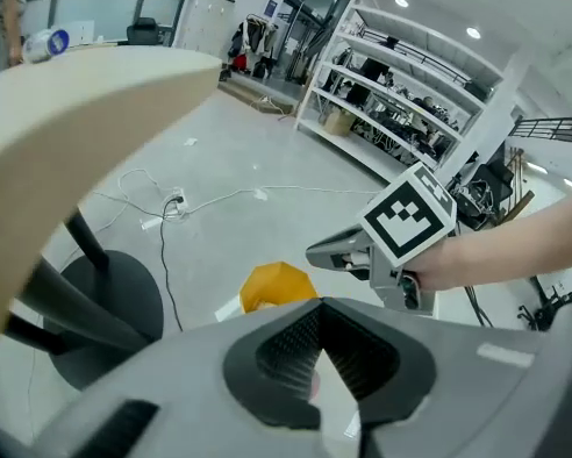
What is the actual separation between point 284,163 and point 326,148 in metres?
1.014

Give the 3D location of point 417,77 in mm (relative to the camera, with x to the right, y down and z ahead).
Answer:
(1540, -1874, 1316)

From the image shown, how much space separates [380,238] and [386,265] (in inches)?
1.43

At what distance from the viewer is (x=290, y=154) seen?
1.740 meters

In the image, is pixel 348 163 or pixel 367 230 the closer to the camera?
pixel 367 230

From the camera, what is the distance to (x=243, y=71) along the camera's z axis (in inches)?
137.65

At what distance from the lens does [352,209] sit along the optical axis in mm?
1397

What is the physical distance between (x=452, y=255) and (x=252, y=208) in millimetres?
1025

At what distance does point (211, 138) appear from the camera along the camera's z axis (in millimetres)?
1483

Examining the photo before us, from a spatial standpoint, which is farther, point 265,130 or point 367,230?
point 265,130

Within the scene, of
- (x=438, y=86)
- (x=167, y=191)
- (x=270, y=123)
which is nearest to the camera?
(x=167, y=191)

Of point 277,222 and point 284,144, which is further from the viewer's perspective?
point 284,144

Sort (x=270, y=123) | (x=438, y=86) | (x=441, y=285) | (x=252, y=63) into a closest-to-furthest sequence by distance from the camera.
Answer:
(x=441, y=285) → (x=438, y=86) → (x=270, y=123) → (x=252, y=63)

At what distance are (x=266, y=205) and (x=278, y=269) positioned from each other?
0.634m

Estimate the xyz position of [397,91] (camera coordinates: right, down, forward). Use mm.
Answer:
(1129, -1479, 1310)

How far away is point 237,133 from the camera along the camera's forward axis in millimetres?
1717

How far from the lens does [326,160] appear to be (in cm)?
191.0

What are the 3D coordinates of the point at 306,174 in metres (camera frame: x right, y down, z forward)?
(0.177, -0.491, 1.538)

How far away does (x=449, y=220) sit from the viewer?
0.106 meters

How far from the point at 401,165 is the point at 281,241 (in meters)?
2.155

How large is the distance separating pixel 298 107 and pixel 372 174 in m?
1.827

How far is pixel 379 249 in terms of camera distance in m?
0.165

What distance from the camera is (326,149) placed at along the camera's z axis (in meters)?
2.190
